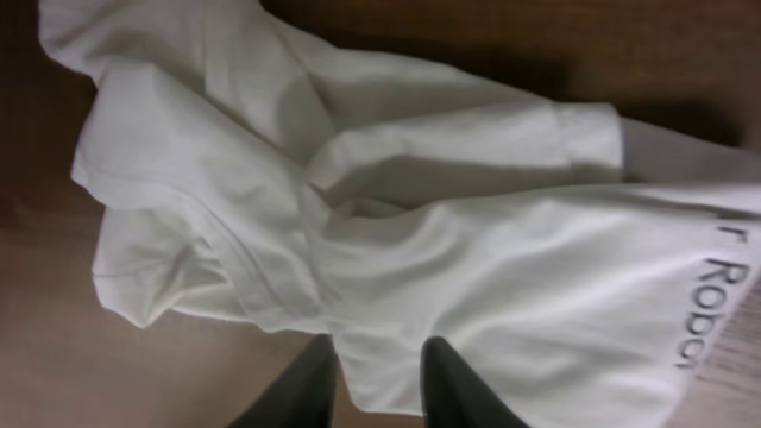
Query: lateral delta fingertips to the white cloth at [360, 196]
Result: Close to 0.8 centimetres to the left.
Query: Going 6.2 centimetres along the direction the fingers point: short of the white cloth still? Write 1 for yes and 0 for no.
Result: 1
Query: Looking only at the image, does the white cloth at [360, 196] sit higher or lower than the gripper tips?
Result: In the image, the white cloth at [360, 196] appears higher than the gripper tips.
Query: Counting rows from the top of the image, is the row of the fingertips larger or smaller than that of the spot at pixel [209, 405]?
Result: The row number is smaller for the fingertips.
